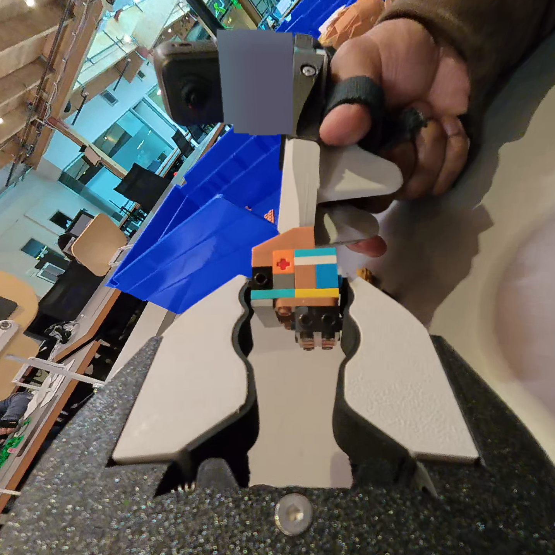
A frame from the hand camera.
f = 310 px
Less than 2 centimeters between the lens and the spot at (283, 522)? no
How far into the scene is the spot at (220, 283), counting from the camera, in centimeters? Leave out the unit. 36.1
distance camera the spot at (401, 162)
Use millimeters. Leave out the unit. 177
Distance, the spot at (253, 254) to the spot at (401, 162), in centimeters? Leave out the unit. 11.3
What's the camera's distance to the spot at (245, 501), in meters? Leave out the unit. 0.049
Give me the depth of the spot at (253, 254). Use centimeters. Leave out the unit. 11.9
